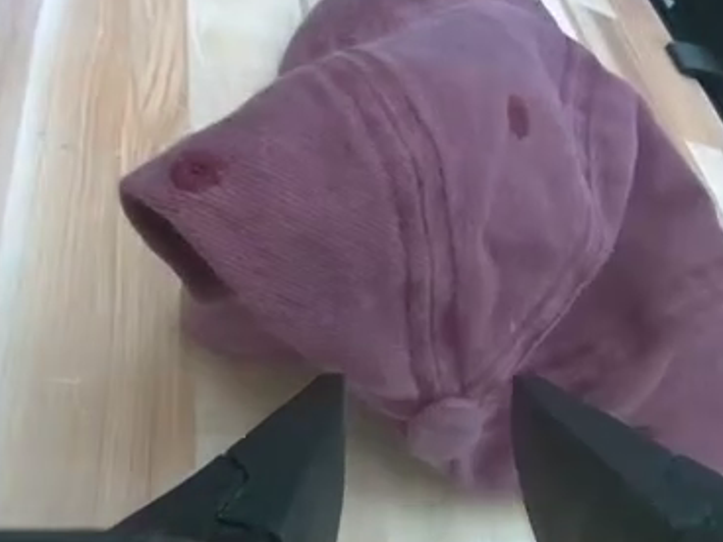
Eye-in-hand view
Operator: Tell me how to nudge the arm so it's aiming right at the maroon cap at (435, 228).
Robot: Lining up the fingers on the maroon cap at (435, 228) means moving them 0.0 inches to the right and 1.0 inches up.
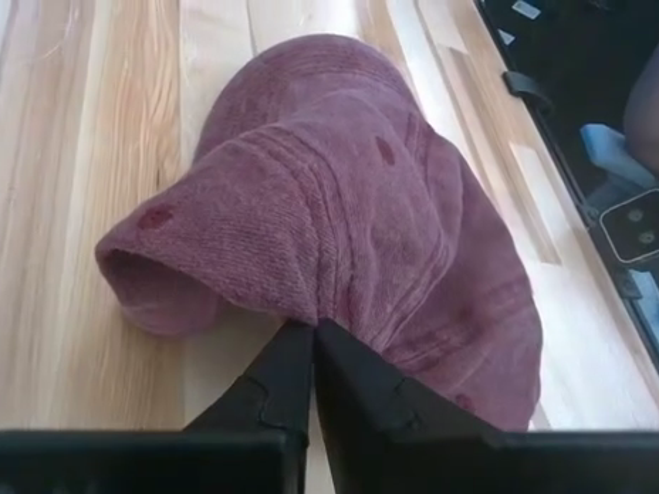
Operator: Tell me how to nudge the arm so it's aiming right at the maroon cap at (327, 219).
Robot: Lining up the fingers on the maroon cap at (327, 219) means moving them 0.1 inches to the right and 1.0 inches up.
